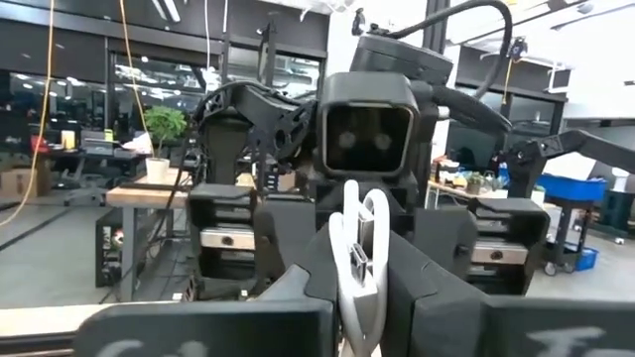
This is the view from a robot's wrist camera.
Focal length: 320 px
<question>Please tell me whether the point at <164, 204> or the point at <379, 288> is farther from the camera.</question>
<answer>Farther: the point at <164, 204></answer>
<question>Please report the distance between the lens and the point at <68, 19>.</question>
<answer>Roughly 352 cm from the viewpoint.</answer>
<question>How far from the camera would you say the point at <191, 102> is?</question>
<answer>Roughly 411 cm.</answer>
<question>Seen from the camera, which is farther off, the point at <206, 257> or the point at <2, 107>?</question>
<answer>Probably the point at <2, 107>.</answer>
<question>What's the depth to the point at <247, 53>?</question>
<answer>That's 418 cm.</answer>
